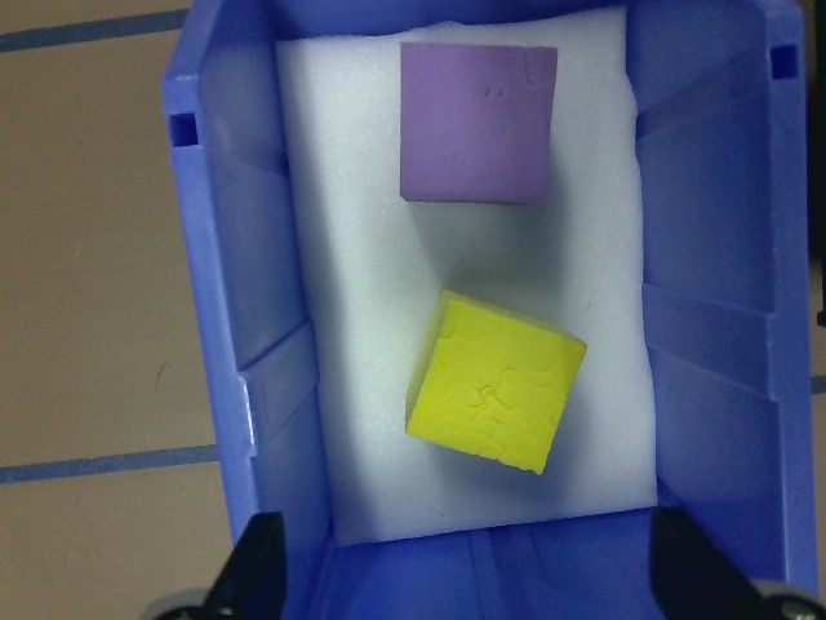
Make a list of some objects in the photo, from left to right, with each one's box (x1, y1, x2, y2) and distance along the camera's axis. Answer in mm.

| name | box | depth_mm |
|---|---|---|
| blue plastic bin | [164, 0, 817, 620] | 215 |
| white foam sheet | [277, 8, 656, 544] | 293 |
| purple foam cube | [400, 43, 558, 203] | 228 |
| yellow foam cube | [407, 291, 586, 474] | 244 |

